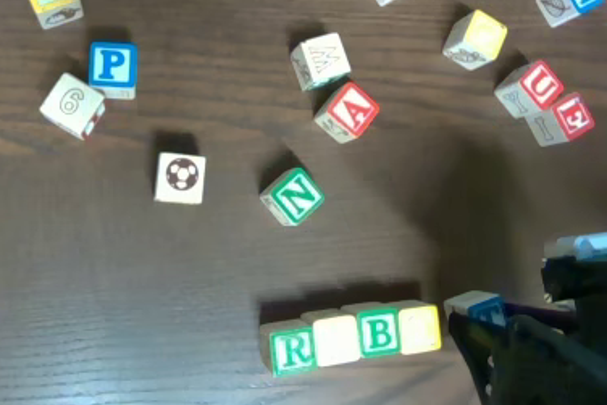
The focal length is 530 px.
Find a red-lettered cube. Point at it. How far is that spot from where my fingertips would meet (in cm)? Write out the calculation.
Where the fingertips would meet: pixel (232, 347), depth ≈ 9.5 cm
Red-lettered cube: pixel (351, 110), depth ≈ 36.7 cm
Forward = object depth - fingertip depth = 36.7 - 9.5 = 27.2 cm
Right of the fingertips ≈ 8.0 cm
Down from the fingertips ≈ -7.0 cm
Straight-line distance = √(forward² + right² + down²) = √(27.2² + 8.0² + (-7.0)²) = 29.2 cm
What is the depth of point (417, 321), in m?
0.357
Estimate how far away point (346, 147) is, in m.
0.396
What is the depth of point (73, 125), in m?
0.331
